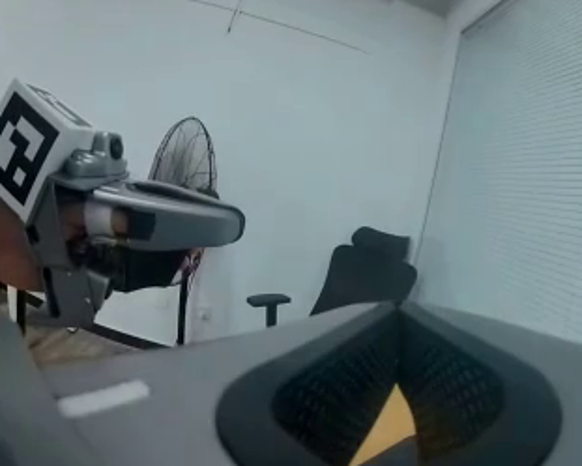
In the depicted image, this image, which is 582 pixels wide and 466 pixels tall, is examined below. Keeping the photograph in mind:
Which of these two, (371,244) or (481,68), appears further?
(371,244)

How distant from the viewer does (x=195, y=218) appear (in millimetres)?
198

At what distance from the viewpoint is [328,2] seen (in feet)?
4.761

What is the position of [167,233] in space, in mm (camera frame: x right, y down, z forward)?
(-81, 2, 195)

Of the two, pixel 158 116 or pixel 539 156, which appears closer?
pixel 539 156

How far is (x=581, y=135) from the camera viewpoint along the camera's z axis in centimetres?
47.8

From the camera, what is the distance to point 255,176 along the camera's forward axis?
1679mm

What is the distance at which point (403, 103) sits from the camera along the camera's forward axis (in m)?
1.545

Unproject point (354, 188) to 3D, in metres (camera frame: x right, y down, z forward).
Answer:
(0.373, -0.265, 1.665)

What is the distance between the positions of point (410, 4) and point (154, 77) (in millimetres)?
1766

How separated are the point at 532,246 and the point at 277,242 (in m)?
1.343

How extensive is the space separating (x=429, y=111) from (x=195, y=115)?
1450 millimetres

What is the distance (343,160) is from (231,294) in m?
1.054

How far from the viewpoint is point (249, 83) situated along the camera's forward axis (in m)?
1.578

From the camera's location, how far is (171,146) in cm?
162.2

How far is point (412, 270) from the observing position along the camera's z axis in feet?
4.637

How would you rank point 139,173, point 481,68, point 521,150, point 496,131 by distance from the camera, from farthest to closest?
1. point 139,173
2. point 481,68
3. point 496,131
4. point 521,150

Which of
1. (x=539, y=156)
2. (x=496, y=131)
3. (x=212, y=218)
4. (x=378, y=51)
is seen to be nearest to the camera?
(x=212, y=218)

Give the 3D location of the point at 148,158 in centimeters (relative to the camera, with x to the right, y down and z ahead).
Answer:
(-86.1, -40.0, 168.4)

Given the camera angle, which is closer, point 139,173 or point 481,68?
point 481,68

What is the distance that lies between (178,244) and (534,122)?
107.1cm

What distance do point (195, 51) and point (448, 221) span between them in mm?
1748

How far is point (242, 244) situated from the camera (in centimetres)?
175.4
